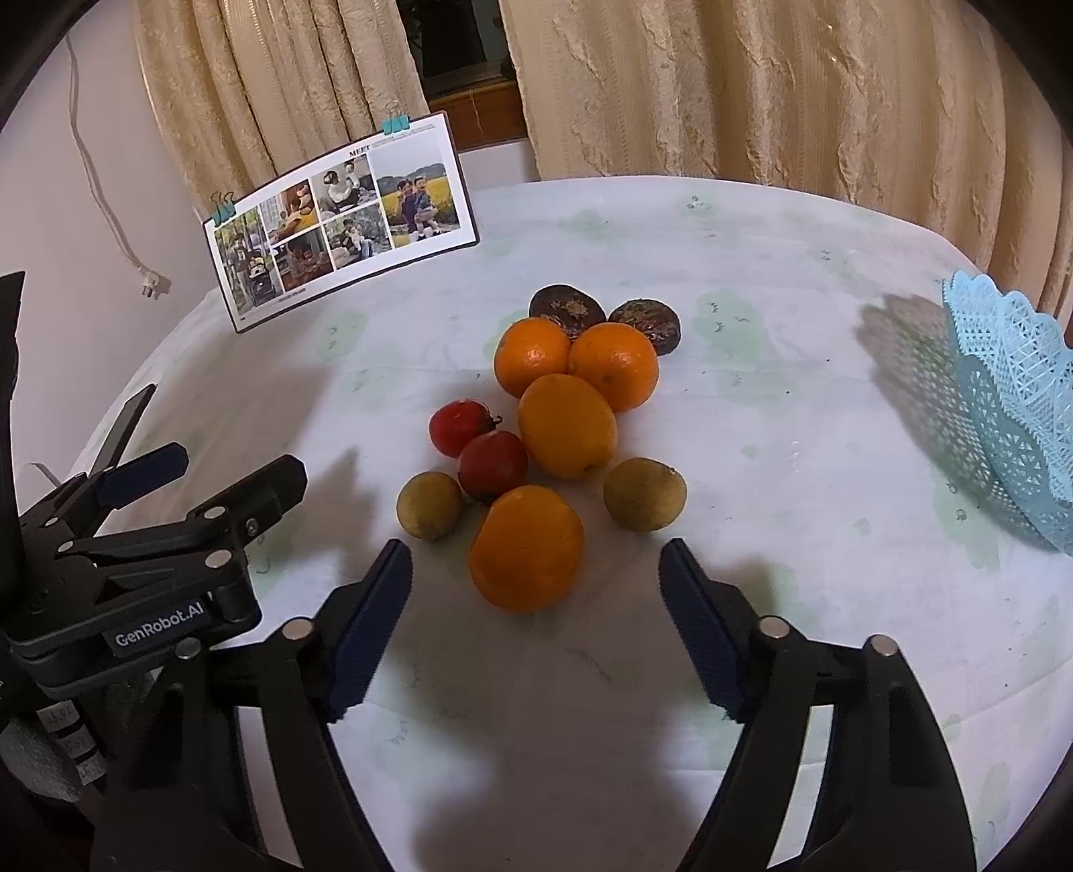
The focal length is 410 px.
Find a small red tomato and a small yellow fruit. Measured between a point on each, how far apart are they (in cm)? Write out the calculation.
Small red tomato: pixel (493, 464), depth: about 15.3 cm
Small yellow fruit: pixel (642, 492), depth: about 13.4 cm
Difference in the image plane: about 5.2 cm
Depth difference = 15.3 - 13.4 = 1.9 cm
Straight-line distance = sqrt(difference in the image plane^2 + depth difference^2) = sqrt(5.2^2 + 1.9^2) = 5.5 cm
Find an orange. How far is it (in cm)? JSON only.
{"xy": [527, 549], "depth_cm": 11.5}
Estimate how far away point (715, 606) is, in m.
0.079
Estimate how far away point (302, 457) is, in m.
0.207
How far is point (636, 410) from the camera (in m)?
0.185
